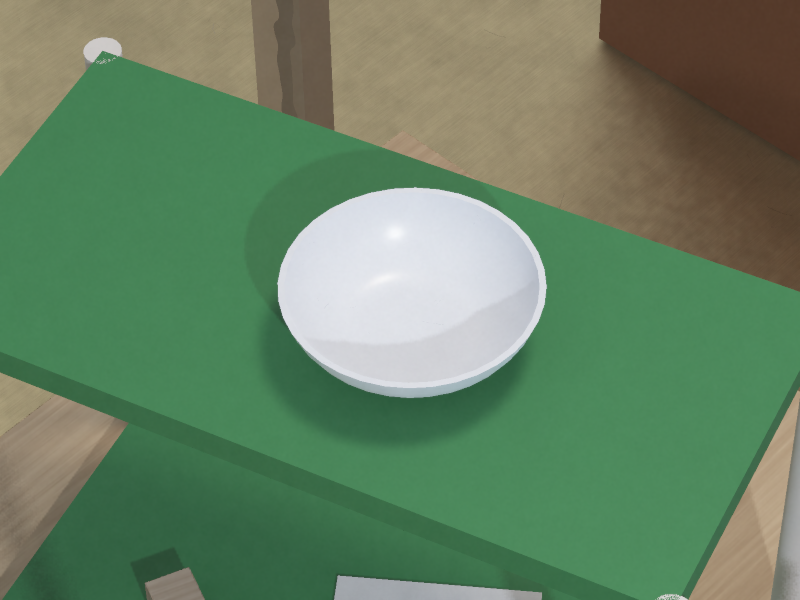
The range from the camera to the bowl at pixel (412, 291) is 1.3 m.
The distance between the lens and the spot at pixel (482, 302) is 1.3 m.
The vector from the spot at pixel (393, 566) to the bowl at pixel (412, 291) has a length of 0.3 m.
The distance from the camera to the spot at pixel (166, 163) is 1.4 m.
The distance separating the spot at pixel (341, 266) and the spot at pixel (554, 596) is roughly 0.3 m.
